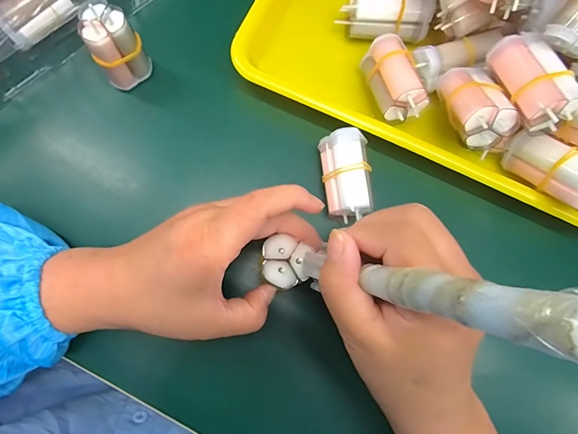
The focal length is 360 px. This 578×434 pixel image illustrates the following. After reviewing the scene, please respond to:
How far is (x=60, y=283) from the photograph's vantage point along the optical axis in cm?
21.1

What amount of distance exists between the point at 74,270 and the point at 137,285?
0.05m

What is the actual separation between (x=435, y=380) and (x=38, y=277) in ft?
0.76

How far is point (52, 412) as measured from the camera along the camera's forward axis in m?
0.28

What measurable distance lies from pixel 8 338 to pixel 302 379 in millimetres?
206

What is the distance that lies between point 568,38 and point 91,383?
0.47 m

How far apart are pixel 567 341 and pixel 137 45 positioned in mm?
305

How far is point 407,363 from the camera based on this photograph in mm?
180

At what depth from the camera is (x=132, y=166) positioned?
0.30 metres

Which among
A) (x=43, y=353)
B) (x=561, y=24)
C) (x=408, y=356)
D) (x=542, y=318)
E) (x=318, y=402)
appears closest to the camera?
(x=542, y=318)

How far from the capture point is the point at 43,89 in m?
0.30

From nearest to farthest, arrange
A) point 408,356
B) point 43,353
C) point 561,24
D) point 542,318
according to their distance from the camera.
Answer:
point 542,318
point 408,356
point 43,353
point 561,24

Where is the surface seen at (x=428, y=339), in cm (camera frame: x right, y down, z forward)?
(6.3, 5.6, 17.2)

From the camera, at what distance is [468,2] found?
0.903 ft

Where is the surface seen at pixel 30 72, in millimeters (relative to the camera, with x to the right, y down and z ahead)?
(-229, -128, 302)

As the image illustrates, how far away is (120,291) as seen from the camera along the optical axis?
20.6 centimetres

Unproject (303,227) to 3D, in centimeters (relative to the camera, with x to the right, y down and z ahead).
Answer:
(0.8, 0.7, 24.0)

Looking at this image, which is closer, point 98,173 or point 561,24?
point 561,24

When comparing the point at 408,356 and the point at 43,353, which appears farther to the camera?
the point at 43,353

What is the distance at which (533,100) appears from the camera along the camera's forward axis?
247 millimetres

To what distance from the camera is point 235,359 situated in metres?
0.29

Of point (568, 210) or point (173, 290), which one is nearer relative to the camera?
point (173, 290)

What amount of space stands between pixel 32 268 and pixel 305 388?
0.22 metres
